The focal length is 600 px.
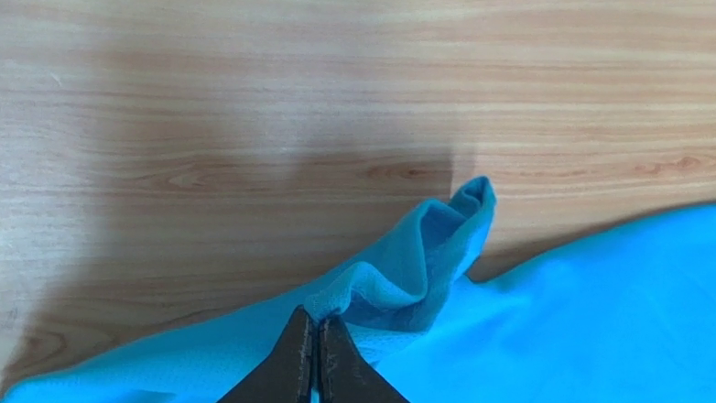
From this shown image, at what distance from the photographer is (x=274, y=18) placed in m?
0.201

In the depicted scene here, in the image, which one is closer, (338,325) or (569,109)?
(338,325)

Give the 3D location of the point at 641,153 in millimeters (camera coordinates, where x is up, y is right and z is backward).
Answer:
(21, 129, -281)

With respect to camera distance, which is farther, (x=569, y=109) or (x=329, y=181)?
(x=569, y=109)

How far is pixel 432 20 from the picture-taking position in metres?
0.223

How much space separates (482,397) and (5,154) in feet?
0.761

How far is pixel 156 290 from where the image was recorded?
21.5cm

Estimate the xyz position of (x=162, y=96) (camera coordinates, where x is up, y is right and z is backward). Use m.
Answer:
(0.035, -0.065, -0.196)

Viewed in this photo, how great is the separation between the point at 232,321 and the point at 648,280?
21.4cm

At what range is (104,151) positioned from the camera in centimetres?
19.4

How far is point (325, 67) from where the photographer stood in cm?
21.3

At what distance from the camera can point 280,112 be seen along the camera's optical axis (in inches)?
8.35

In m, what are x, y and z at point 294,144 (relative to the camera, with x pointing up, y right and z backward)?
(0.021, -0.024, -0.218)

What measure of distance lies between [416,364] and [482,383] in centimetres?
4.2

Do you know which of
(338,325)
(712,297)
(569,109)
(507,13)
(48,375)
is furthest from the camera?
(712,297)

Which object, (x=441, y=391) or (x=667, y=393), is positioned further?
(x=667, y=393)

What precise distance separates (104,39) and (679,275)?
0.291 m

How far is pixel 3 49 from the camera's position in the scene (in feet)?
0.572

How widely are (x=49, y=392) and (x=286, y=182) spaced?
11.4 centimetres

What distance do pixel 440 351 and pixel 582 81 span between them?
13.0 centimetres

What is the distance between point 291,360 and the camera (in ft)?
0.338

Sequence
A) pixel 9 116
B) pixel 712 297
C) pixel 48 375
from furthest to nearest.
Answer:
1. pixel 712 297
2. pixel 48 375
3. pixel 9 116

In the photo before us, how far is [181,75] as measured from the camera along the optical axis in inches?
7.71
